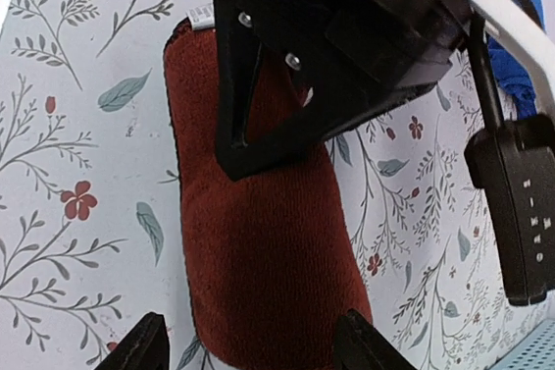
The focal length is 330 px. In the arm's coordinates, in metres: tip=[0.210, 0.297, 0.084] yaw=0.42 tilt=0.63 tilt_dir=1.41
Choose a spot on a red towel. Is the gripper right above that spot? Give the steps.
Red towel: pixel (272, 271)
Spot straight below the gripper: (226, 303)
Error right in the picture ≈ 0.014 m
Error up in the picture ≈ 0.014 m
Picture right, in the arm's axes = (cos(yaw), sin(yaw)) = (cos(0.42), sin(0.42)) = (0.913, 0.408)
Picture up, in the arm's axes = (-sin(yaw), cos(yaw)) = (-0.408, 0.913)
Move = error right × picture right + error up × picture up = 0.014 × (0.913, 0.408) + 0.014 × (-0.408, 0.913) = (0.007, 0.018) m
New position = tip + move = (0.210, 0.297) + (0.007, 0.018) = (0.217, 0.315) m
Length of the move = √(0.007² + 0.018²) = 0.019 m
Lined up (within 0.02 m)? 0.019 < 0.02, so yes
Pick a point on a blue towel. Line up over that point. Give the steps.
Blue towel: pixel (512, 76)
Spot straight below the gripper: (226, 303)
Error right in the picture ≈ 0.295 m
Error up in the picture ≈ 0.136 m
Picture right, in the arm's axes = (cos(yaw), sin(yaw)) = (cos(0.42), sin(0.42)) = (0.913, 0.408)
Picture up, in the arm's axes = (-sin(yaw), cos(yaw)) = (-0.408, 0.913)
Move = error right × picture right + error up × picture up = 0.295 × (0.913, 0.408) + 0.136 × (-0.408, 0.913) = (0.214, 0.245) m
New position = tip + move = (0.210, 0.297) + (0.214, 0.245) = (0.424, 0.542) m
Length of the move = √(0.214² + 0.245²) = 0.325 m
Lined up before the move (within 0.02 m)? 0.325 ≥ 0.02, so no
